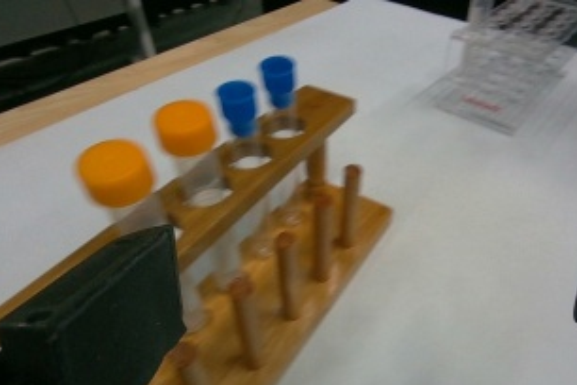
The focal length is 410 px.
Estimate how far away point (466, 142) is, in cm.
36.2
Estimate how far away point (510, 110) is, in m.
0.362
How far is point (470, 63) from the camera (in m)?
0.363
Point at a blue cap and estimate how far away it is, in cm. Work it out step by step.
Location: (234, 91)
Opposite edges: (234, 82), (241, 136)
Size in pixels = sqrt((241 - 234)^2 + (136 - 82)^2) = 54 px
True size: about 2.2 cm
Distance from the camera = focal length * true size / size in pixels = 410 * 2.2 / 54 = 16.7 cm
